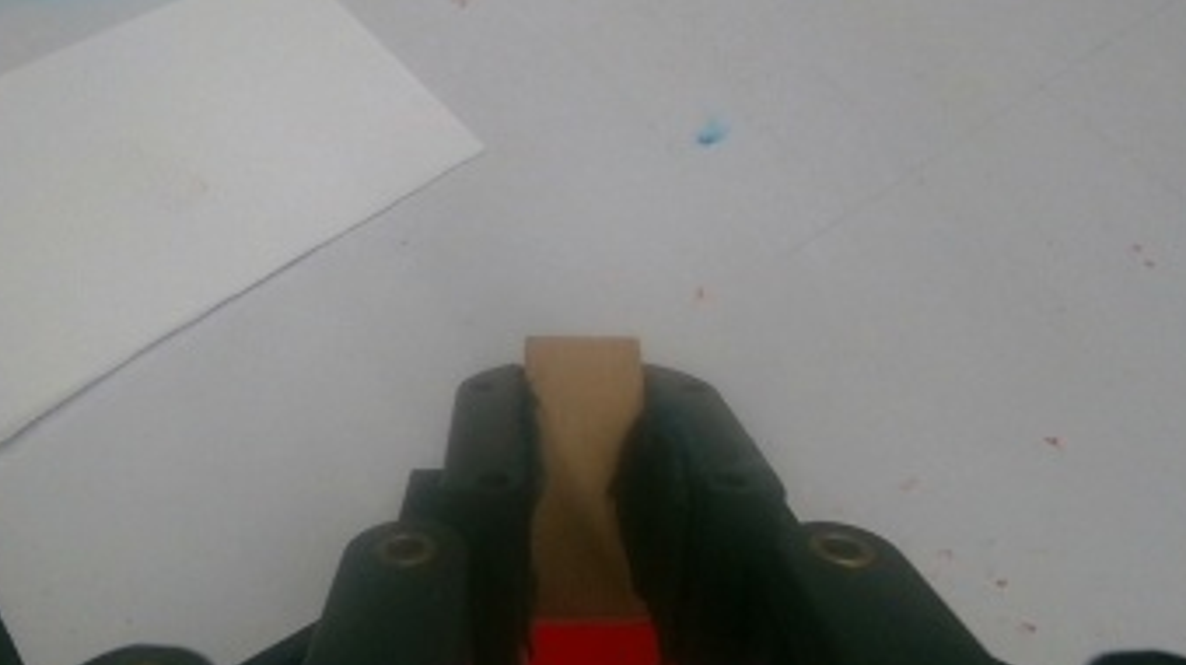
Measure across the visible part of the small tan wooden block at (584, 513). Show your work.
Real size ≈ 3.6 cm
Endpoints: (584, 341), (584, 617)
Size in pixels = 617 - 341 = 276 px
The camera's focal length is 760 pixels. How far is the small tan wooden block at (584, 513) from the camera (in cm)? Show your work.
Distance = focal length × real size / size in pixels = 760 × 3.6 / 276 = 9.9 cm
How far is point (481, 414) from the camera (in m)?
0.09
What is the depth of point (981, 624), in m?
0.18
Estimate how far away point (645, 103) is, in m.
0.24
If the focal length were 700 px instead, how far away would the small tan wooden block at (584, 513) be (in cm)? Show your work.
Distance = focal length × real size / size in pixels = 700 × 3.6 / 276 = 9.1 cm
